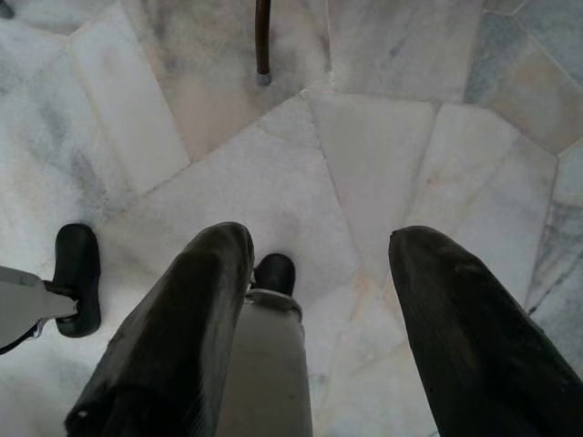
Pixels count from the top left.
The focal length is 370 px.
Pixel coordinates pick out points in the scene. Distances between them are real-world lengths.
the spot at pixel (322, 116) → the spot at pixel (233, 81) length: 7 in
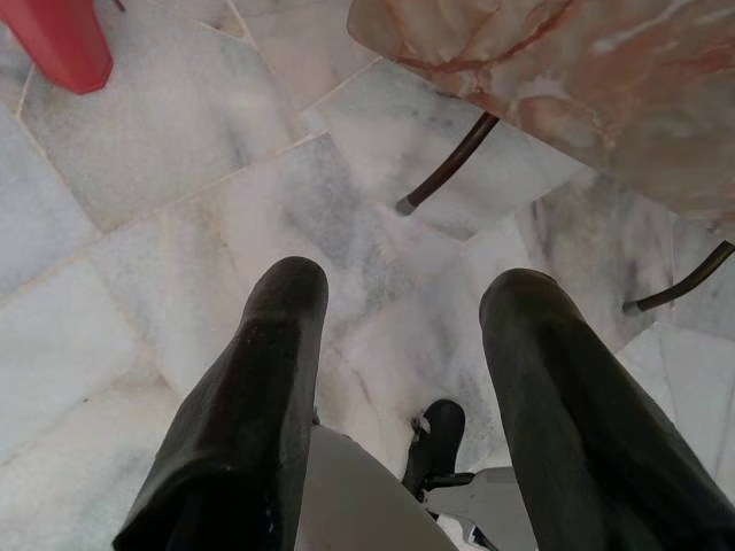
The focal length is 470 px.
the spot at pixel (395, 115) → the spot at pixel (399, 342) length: 14 in
